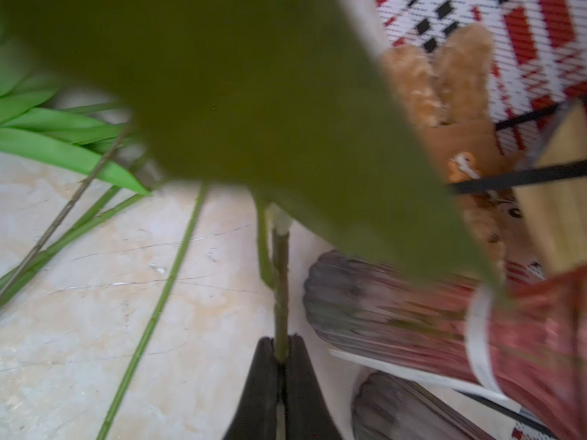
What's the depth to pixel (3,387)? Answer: 15.7 centimeters
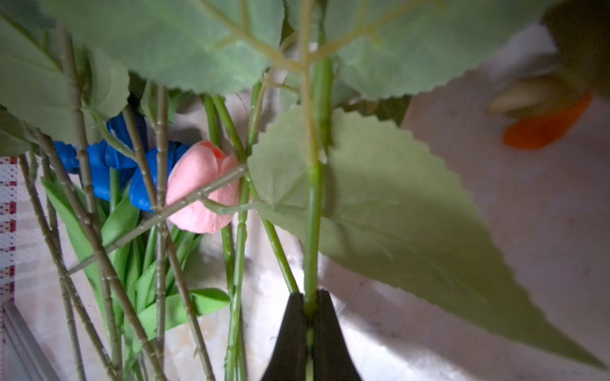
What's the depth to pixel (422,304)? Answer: 9.0 centimeters
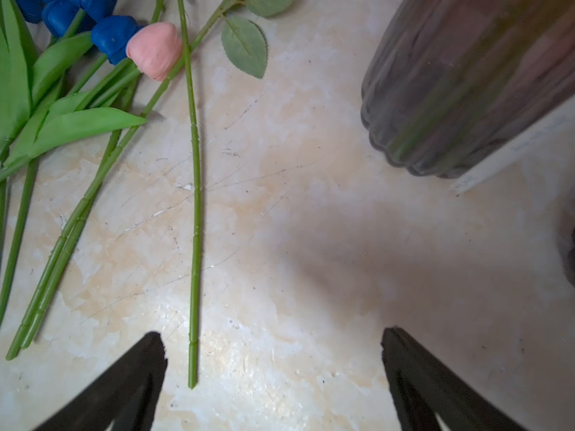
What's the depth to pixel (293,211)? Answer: 19.0 centimeters
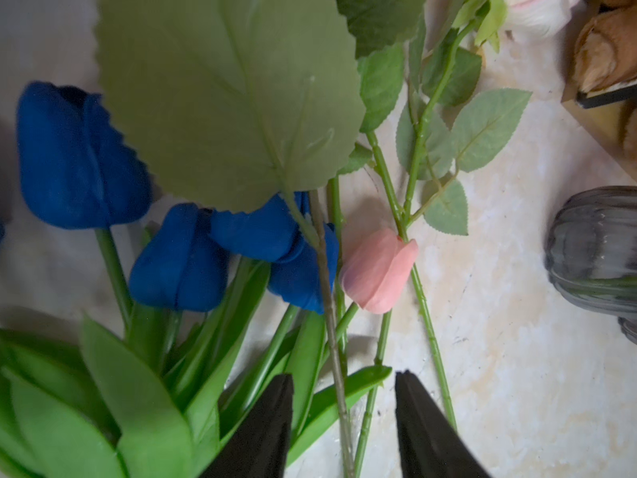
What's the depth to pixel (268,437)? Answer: 7.0 centimeters
